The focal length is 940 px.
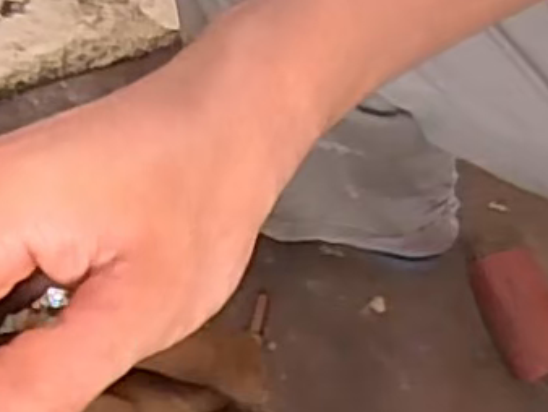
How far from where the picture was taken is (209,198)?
0.228 m

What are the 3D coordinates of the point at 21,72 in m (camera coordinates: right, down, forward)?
(-0.231, -0.123, 0.867)

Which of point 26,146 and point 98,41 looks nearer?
point 26,146

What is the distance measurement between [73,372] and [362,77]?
118mm

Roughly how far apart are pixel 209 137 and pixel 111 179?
3.0cm

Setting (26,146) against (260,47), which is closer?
(26,146)

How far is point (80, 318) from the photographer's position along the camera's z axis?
0.211 meters

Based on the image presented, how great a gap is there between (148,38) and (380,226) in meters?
0.336

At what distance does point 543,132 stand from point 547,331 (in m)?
0.360

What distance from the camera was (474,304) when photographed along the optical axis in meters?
0.773

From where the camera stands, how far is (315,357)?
2.498ft

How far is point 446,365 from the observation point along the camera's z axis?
76.1 centimetres

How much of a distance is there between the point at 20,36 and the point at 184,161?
0.705m

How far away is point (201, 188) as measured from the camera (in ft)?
0.743

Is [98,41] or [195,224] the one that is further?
[98,41]

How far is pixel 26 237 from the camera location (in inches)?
8.06

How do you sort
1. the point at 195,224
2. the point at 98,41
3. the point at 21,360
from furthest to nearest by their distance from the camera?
1. the point at 98,41
2. the point at 195,224
3. the point at 21,360

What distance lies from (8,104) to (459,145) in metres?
0.488

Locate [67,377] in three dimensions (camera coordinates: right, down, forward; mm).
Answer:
(-44, 36, 203)

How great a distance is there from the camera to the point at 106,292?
21.5 centimetres

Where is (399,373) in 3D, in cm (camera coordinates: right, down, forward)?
(10.1, 13.4, 76.0)

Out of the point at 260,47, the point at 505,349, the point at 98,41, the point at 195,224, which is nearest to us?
the point at 195,224

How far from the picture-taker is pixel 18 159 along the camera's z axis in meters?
0.206
